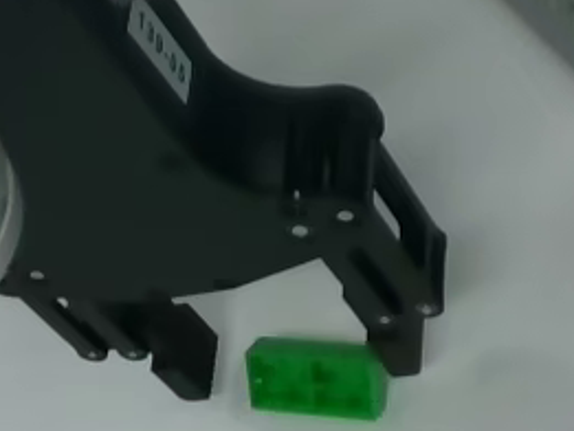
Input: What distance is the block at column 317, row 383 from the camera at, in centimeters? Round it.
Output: 31
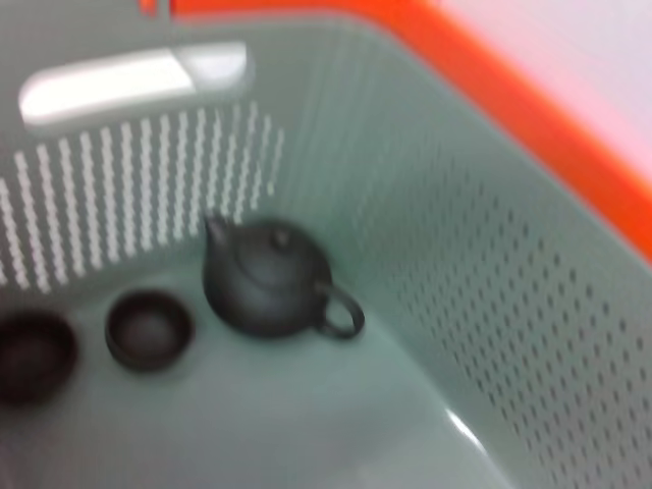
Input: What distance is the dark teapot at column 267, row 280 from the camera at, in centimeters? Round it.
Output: 37
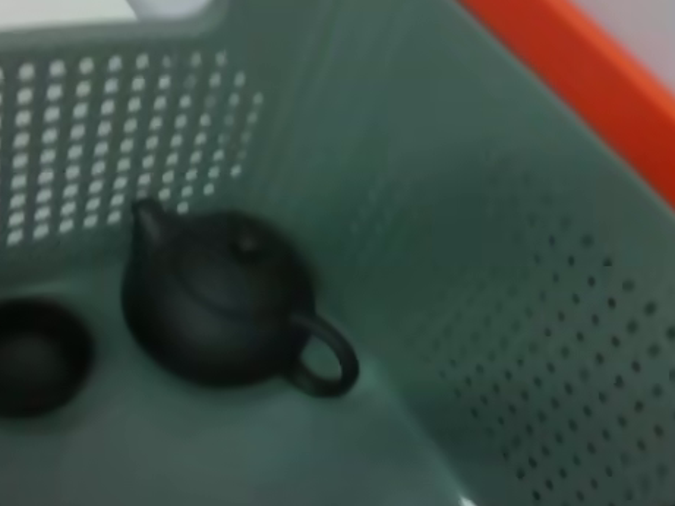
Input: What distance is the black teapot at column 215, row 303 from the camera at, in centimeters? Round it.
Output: 35
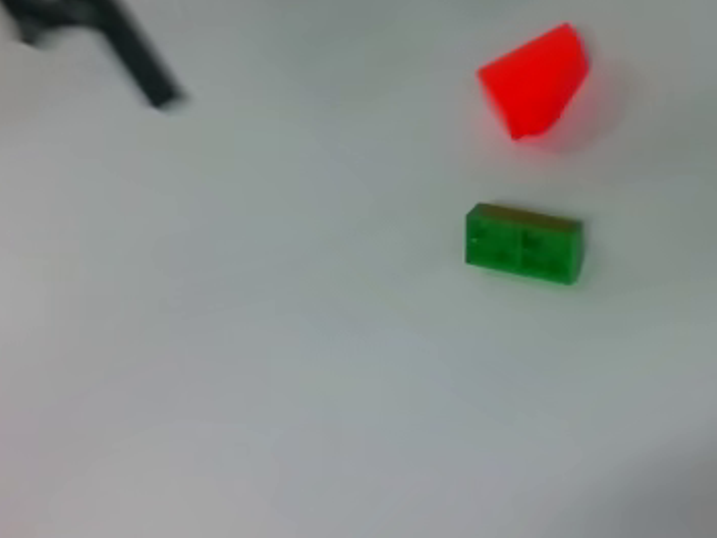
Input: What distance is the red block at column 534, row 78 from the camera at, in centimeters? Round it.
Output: 36
